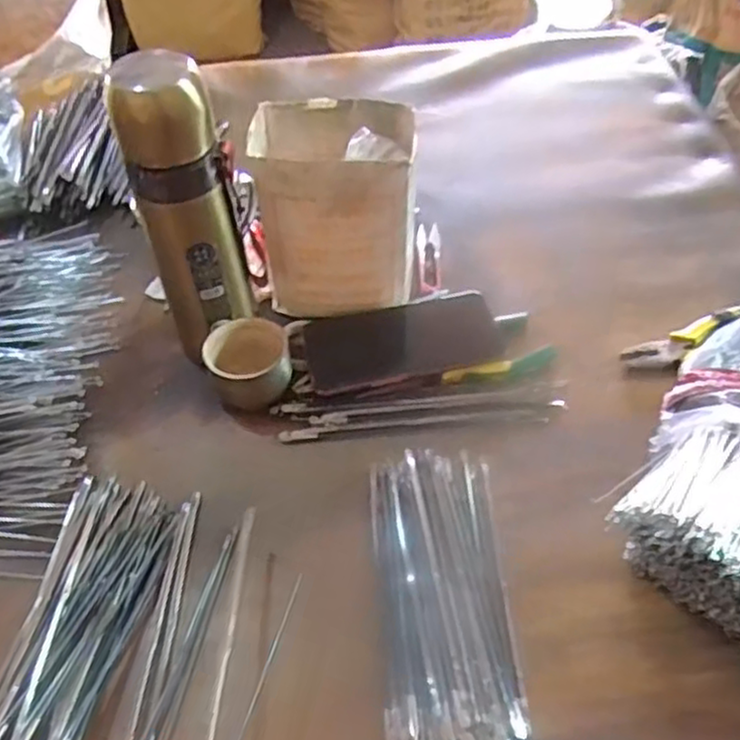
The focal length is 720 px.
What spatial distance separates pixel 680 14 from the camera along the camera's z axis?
1352 millimetres

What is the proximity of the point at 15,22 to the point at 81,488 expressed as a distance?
1.172 metres

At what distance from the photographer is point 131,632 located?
0.441m

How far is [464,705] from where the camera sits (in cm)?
38.6

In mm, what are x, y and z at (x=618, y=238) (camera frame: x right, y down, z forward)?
(229, -121, 662)

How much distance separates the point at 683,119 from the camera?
81.2 cm

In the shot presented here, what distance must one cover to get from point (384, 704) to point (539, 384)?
26.9cm

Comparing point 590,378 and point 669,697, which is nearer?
point 669,697

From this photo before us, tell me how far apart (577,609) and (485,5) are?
78.71 inches

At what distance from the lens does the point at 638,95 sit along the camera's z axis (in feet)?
2.728

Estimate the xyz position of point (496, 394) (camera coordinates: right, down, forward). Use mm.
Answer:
(99, 19, 559)

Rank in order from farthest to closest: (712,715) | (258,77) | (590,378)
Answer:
(258,77)
(590,378)
(712,715)

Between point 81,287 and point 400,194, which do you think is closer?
point 400,194

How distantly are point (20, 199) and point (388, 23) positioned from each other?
175.6 cm

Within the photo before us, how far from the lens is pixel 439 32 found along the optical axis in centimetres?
203.8

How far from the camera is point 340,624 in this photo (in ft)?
1.451

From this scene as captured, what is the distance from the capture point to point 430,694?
1.298 feet

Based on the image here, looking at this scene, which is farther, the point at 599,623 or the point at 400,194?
the point at 400,194

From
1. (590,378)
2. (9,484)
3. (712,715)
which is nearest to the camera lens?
(712,715)

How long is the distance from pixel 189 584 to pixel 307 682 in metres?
0.101

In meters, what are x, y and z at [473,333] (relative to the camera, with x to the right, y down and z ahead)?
(0.084, -0.030, 0.583)

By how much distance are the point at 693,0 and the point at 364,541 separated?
1.291m

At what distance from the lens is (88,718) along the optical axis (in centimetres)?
40.6
